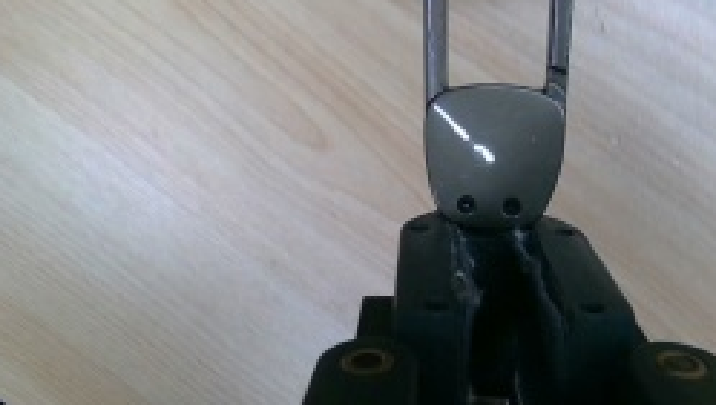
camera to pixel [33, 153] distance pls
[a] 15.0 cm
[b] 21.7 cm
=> [b]
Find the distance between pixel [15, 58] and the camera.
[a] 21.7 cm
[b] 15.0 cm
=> [a]
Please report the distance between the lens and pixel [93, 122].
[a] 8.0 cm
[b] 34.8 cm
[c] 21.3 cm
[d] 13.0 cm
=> [c]
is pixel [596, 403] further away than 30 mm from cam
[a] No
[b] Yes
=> [b]
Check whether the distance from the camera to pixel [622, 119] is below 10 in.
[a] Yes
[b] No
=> [a]
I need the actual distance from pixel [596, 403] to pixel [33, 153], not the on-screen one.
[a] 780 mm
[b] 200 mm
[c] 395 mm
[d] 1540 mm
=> [b]
